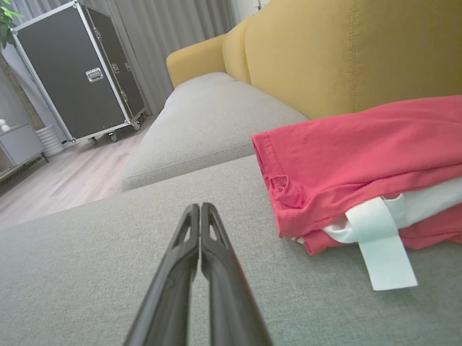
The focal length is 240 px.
How long is the tag at pixel (369, 216) from one end to the other?

5.9 centimeters

How far is the yellow backrest at pixel (348, 55) from me, looking through this camera?

46.8 centimeters

which is deeper the red garment at pixel (341, 160) or the tag at pixel (369, 216)

the red garment

